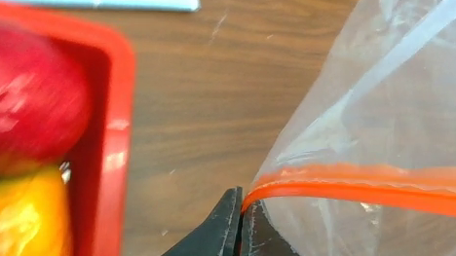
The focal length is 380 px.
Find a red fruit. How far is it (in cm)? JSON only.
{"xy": [19, 103], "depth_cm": 16.8}
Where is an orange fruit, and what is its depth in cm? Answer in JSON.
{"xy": [26, 207], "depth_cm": 19.6}
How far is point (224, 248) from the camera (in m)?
0.093
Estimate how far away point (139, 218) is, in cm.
27.9
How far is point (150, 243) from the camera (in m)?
0.279
